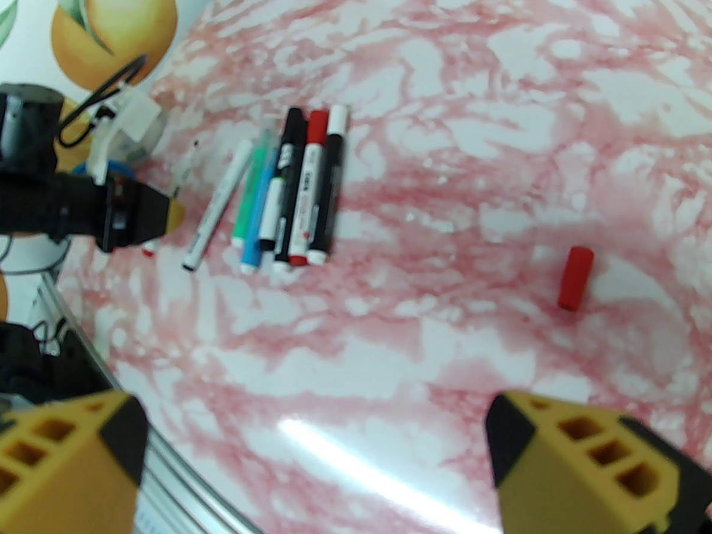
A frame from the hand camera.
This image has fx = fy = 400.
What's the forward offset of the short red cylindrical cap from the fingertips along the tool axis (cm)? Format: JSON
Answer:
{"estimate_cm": 10.8}
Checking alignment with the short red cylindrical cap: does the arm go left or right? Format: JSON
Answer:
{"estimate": "right"}
